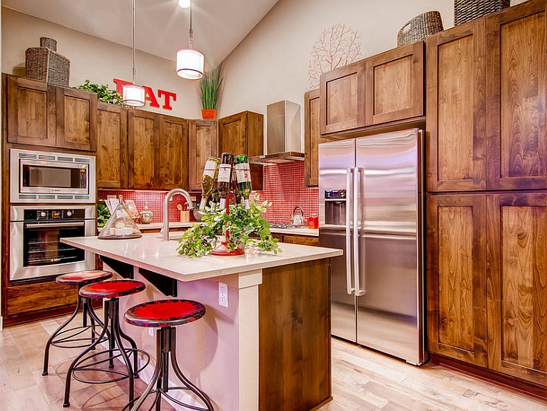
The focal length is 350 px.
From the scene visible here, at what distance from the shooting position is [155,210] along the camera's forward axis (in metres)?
5.17

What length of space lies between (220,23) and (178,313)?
14.6 ft

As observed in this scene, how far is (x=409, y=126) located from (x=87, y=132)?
3382mm

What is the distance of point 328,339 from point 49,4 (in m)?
4.65

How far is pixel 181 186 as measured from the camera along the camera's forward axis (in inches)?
200

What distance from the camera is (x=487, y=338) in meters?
2.32

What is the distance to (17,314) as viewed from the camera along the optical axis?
347 centimetres

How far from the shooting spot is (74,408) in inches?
80.5

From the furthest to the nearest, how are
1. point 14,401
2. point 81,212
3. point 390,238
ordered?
point 81,212, point 390,238, point 14,401

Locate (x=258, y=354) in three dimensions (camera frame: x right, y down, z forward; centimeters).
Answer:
(-7, 72, 171)

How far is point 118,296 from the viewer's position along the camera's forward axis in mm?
2097

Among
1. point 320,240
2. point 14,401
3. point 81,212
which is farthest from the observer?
point 81,212

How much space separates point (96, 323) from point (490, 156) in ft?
12.0

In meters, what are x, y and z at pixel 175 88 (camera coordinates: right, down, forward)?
(-1.52, -1.81, 5.46)

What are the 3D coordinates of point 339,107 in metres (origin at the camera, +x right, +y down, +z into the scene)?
(0.61, -0.90, 3.24)

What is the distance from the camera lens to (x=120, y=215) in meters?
2.89

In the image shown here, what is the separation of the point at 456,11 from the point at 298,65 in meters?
2.17

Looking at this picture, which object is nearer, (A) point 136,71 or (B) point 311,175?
(B) point 311,175

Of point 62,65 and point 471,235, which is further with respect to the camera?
point 62,65

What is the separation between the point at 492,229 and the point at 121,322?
112 inches

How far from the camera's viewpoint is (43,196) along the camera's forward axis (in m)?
3.62

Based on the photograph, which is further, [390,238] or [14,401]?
[390,238]

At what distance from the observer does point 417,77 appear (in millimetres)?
2668
